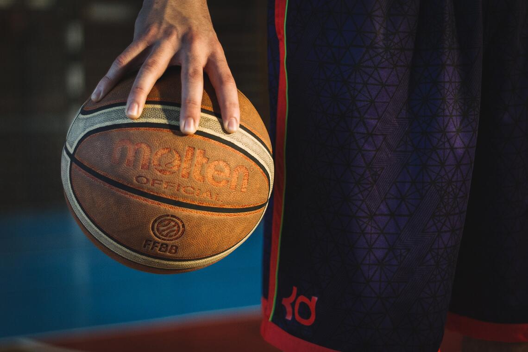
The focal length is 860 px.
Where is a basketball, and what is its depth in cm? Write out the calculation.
Location: (166, 178)
Edges: (61, 164), (270, 192)
Size in the image = √((270 − 61)² + (192 − 164)²) = 211 px
Actual size ≈ 24.2 cm
Distance = focal length × actual size / size in the image = 860 × 24.2 / 211 = 98.6 cm
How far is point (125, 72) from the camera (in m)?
1.011
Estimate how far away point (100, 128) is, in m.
0.992
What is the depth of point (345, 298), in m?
1.037
